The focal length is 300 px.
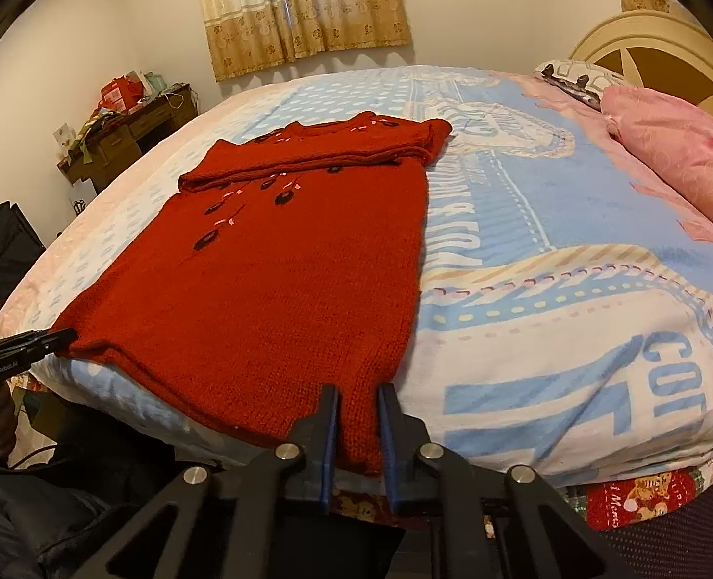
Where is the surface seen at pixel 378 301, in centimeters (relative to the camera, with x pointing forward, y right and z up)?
(15.5, 1.1, -0.6)

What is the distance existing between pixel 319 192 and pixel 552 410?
10.49 inches

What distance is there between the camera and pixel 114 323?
0.192m

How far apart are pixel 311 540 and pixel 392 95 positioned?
817 millimetres

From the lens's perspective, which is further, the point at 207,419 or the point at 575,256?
the point at 575,256

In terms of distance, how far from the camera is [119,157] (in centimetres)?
140.1

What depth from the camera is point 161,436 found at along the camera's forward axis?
163mm

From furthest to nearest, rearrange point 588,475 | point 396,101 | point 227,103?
1. point 227,103
2. point 396,101
3. point 588,475

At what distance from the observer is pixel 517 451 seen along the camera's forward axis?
0.319ft

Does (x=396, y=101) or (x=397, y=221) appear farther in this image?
(x=396, y=101)

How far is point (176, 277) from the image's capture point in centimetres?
22.0

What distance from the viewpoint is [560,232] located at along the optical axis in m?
0.191

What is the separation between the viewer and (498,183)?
0.266 metres

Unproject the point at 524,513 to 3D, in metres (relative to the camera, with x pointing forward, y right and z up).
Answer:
(0.046, 0.039, -0.049)

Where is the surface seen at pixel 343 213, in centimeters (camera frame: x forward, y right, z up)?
(24.1, -1.0, 6.2)

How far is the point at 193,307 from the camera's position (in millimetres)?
182

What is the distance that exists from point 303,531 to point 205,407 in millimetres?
117

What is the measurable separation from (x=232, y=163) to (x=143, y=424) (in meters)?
0.372

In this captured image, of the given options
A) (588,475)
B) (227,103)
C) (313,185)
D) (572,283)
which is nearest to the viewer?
(588,475)

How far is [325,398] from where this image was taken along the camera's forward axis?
0.338ft

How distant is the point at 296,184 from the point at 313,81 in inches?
38.99

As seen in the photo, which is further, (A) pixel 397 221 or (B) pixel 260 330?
(A) pixel 397 221

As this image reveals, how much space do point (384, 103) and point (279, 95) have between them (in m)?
0.492
